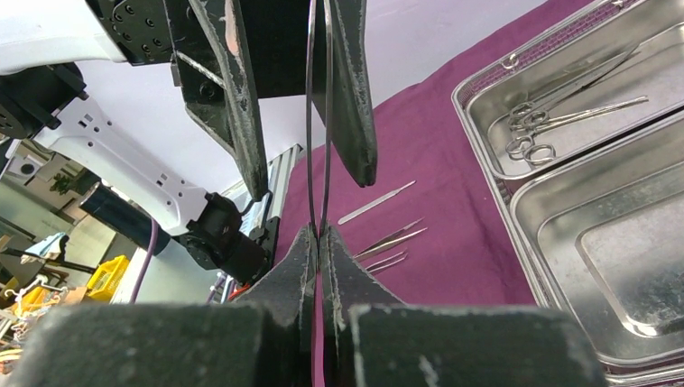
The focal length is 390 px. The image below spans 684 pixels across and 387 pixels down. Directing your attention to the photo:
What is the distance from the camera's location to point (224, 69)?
11.5 centimetres

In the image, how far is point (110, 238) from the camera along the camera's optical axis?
172.27 inches

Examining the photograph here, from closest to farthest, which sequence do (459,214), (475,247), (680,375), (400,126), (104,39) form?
(680,375) → (104,39) → (475,247) → (459,214) → (400,126)

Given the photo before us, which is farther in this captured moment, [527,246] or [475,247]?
[475,247]

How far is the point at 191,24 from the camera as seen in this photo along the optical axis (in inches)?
5.90

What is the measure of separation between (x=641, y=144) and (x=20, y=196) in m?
5.939

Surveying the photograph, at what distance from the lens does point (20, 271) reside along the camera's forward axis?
386.1 centimetres

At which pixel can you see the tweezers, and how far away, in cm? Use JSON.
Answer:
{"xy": [329, 106], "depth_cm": 12.2}

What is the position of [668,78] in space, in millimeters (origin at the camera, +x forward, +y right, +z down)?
(375, 304, -108)

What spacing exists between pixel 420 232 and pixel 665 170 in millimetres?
222

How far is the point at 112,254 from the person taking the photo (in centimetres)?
415.5

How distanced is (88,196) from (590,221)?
35.25 inches

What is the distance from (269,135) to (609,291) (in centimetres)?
66.6

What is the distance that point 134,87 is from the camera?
2.441 feet

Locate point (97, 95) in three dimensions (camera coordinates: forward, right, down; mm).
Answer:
(753, -490, -198)

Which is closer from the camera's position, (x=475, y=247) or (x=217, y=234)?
(x=475, y=247)

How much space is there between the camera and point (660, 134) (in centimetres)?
30.5

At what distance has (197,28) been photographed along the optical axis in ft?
0.493
